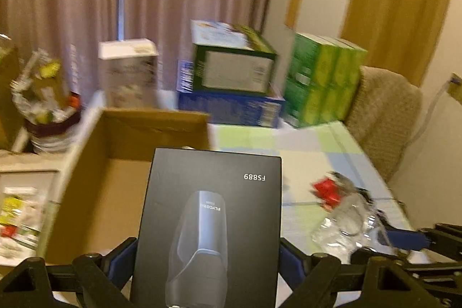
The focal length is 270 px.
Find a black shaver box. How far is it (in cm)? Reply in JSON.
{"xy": [211, 223], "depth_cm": 13.9}
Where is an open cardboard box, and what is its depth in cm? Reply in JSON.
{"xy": [128, 179], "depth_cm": 52.9}
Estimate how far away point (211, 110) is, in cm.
68.0
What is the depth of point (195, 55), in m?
0.57
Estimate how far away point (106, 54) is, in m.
0.55
